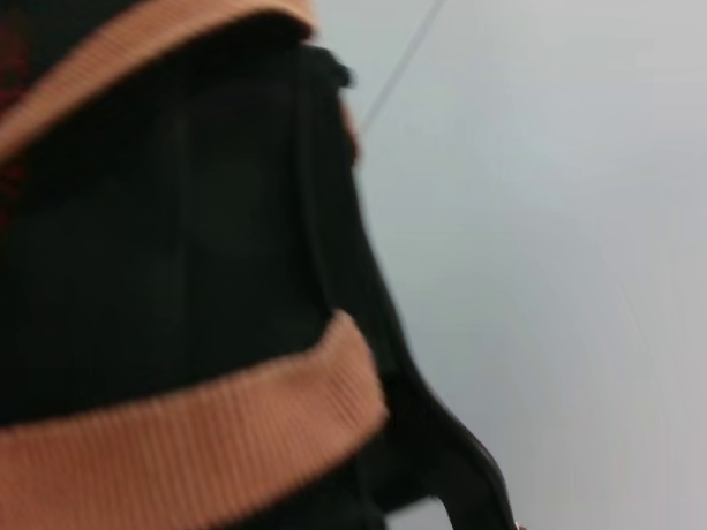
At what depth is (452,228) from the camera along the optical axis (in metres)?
0.52

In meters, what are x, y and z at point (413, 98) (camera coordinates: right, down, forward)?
(0.050, -0.138, 0.578)

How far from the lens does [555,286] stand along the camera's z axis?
0.47 metres

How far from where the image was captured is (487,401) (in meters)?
0.46

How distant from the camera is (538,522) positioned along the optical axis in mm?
412

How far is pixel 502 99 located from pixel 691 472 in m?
0.30

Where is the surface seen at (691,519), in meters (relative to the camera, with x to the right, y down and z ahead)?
(0.184, 0.139, 0.381)

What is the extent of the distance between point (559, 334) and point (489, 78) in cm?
21.8

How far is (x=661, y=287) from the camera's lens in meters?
0.43

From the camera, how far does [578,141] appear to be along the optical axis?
19.71 inches

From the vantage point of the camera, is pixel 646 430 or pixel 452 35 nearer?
pixel 646 430

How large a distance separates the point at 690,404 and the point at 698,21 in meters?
0.27

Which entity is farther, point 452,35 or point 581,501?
point 452,35

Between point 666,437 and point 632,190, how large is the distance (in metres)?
0.16

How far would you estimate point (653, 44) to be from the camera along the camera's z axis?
0.50 metres

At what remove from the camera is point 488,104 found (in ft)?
1.79

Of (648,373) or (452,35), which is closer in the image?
(648,373)

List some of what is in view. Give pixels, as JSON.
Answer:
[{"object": "handle", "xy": [186, 446]}, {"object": "bag", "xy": [162, 241]}]
